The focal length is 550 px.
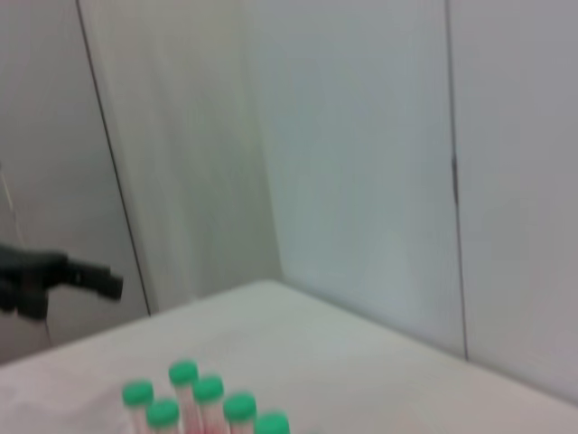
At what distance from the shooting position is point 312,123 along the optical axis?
73.4 centimetres

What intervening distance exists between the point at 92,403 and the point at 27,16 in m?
1.506

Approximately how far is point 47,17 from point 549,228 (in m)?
1.728

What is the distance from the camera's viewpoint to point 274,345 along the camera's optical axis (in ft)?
2.254

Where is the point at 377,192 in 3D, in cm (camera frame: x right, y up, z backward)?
(10.0, 3.2, -65.9)

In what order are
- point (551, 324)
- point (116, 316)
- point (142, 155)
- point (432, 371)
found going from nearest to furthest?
point (551, 324), point (432, 371), point (142, 155), point (116, 316)

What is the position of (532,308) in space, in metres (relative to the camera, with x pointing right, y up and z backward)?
(0.221, -0.084, -0.515)

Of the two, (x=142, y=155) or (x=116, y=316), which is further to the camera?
(x=116, y=316)

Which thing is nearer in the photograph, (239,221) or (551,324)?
(551,324)

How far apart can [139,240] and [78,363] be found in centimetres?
118.7

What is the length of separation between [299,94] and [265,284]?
330 mm

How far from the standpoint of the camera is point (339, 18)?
0.646 metres

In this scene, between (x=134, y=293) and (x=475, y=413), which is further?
(x=134, y=293)

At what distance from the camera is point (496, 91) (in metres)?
0.494

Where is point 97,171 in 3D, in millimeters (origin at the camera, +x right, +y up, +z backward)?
(-664, 157, -1844)

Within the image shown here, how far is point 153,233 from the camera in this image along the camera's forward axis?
5.790ft

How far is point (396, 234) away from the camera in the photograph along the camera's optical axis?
2.137 ft

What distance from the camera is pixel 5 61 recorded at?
1.694m

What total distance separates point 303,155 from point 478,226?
0.967 feet

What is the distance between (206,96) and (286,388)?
87.4 centimetres

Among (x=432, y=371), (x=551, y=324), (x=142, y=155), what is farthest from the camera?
(x=142, y=155)

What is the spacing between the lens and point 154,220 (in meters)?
1.728

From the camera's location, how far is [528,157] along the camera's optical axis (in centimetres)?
48.2
